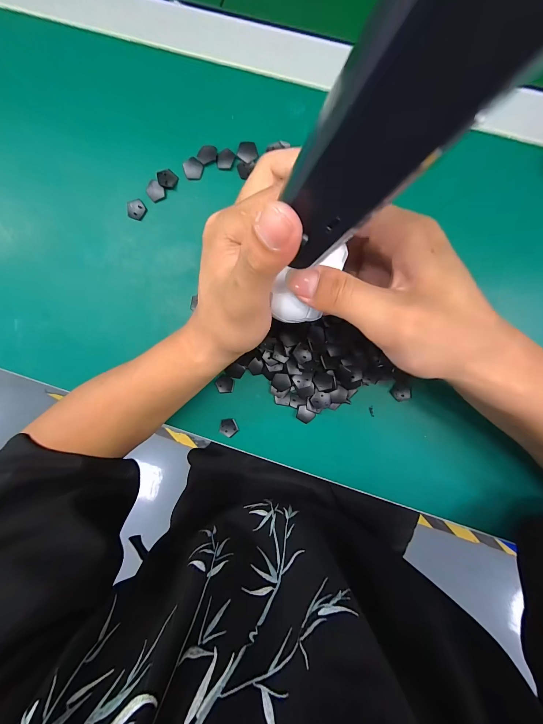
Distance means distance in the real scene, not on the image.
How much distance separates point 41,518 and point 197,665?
5.36 inches

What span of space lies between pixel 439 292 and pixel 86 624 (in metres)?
0.26

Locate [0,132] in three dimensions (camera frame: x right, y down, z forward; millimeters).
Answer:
(-282, -238, 286)

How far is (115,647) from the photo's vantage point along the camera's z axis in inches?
6.01

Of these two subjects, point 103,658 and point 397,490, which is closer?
point 103,658

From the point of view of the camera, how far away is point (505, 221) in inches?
11.85

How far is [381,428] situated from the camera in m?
0.28

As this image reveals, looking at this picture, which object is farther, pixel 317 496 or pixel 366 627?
pixel 317 496

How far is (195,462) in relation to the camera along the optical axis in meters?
0.47

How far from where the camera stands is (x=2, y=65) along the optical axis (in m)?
0.28

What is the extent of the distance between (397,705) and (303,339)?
0.728ft

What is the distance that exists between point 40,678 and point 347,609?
6.27 inches

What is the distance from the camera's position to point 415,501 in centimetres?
27.4

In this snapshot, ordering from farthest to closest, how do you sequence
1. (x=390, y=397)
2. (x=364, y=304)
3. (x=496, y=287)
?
(x=496, y=287)
(x=390, y=397)
(x=364, y=304)

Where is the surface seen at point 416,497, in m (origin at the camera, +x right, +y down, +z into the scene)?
(0.144, 0.134, 0.274)

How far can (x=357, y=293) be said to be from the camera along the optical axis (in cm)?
13.2

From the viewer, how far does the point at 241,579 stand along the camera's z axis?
0.21 metres

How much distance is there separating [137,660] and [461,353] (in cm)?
23.5

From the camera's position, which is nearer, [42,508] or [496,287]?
[42,508]

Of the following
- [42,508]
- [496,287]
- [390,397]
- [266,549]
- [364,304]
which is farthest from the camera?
[496,287]

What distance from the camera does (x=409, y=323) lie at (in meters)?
0.12

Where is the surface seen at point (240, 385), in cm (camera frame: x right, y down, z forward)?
(-3.2, 2.4, 28.3)

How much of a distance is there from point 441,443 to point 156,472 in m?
1.05
